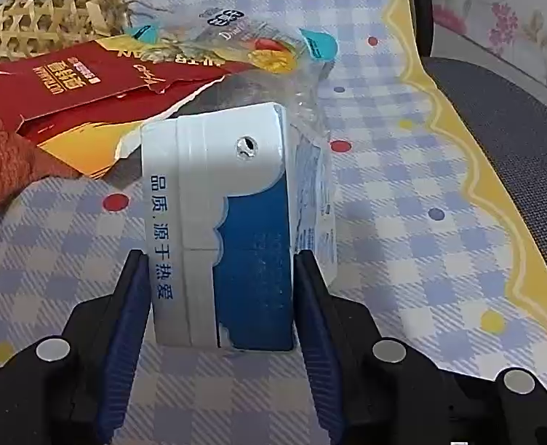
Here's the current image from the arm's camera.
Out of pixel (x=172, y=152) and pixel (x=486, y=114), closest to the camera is pixel (x=172, y=152).
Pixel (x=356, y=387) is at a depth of 77mm.
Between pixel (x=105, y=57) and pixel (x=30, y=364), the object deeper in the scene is pixel (x=105, y=57).
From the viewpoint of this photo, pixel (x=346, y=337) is 88mm away.
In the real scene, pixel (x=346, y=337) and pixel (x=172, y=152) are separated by 59mm, point to point.
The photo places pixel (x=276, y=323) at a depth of 112mm.
